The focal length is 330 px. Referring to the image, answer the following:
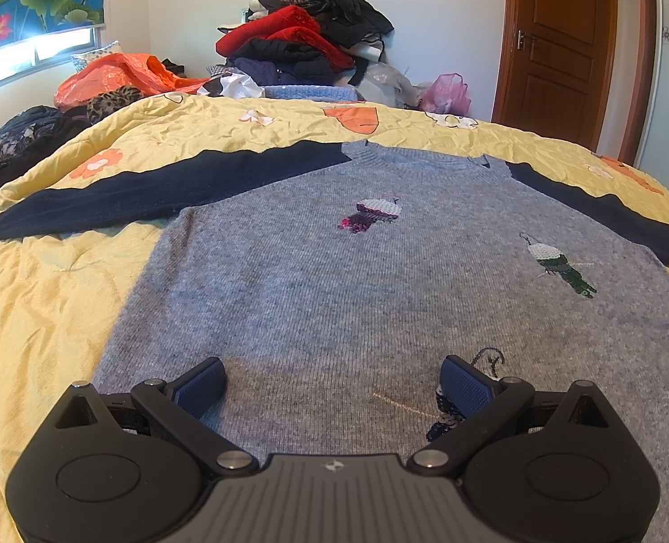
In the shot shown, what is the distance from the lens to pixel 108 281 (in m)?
0.186

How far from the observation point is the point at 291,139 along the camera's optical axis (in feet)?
1.372

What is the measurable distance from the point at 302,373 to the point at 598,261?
0.842 feet

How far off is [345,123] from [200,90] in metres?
0.486

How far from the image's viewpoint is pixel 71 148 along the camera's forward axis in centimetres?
38.8

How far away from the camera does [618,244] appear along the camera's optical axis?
240 millimetres

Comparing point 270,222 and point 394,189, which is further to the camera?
point 394,189

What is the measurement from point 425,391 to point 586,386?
7.3 cm

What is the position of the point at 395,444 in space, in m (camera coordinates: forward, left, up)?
(0.116, -0.024, -0.067)

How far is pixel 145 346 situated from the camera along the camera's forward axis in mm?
146

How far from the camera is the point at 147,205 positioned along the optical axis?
0.254 meters

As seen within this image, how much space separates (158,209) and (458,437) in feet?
0.874

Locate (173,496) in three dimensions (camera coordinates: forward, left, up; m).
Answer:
(0.044, 0.028, -0.039)

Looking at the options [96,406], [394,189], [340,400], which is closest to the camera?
[96,406]

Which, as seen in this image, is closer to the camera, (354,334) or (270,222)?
(354,334)

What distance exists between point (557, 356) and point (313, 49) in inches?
65.85

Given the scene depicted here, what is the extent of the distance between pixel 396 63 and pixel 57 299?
231.5cm

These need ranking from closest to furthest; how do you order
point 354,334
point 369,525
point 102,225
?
1. point 369,525
2. point 354,334
3. point 102,225

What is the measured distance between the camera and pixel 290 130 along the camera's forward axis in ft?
1.448

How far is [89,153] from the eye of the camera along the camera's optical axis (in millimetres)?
409

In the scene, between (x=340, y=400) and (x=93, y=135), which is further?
(x=93, y=135)

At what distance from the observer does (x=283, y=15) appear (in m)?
1.239

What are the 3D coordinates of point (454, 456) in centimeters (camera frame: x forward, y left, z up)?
(5.8, -2.5, -3.8)
